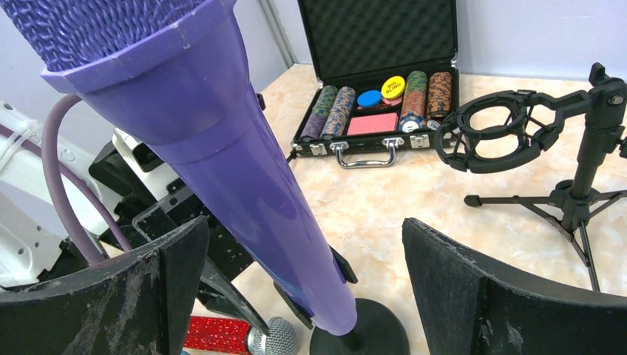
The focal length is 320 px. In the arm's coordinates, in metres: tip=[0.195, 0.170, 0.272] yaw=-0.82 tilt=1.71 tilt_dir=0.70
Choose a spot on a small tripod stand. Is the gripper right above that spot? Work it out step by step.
Small tripod stand: pixel (573, 196)
Where the gripper would land: below the picture
Gap right in the picture ≈ 0.214 m
Gap up in the picture ≈ 0.126 m
Picture right, in the arm's axes = (cos(yaw), sin(yaw)) = (cos(-0.82), sin(-0.82)) = (0.682, -0.731)
Picture up, in the arm's axes = (-sin(yaw), cos(yaw)) = (0.731, 0.682)
Move = gap right × picture right + gap up × picture up = 0.214 × (0.682, -0.731) + 0.126 × (0.731, 0.682) = (0.238, -0.071) m
Target = tip + move = (0.195, 0.170) + (0.238, -0.071) = (0.433, 0.099) m
Length of the move = √(0.238² + (-0.071)²) = 0.248 m
Lined up (within 0.02 m)? 0.248 ≥ 0.02, so no
